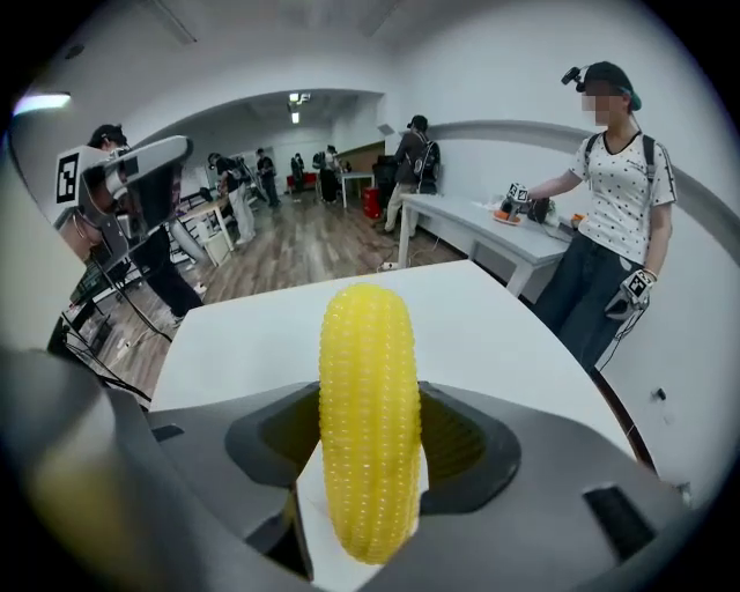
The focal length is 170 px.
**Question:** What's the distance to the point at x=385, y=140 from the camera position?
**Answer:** Estimated at 2541 mm.

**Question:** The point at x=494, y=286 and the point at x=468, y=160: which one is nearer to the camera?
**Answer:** The point at x=494, y=286, I think.

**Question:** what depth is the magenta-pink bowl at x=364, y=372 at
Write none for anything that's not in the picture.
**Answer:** none

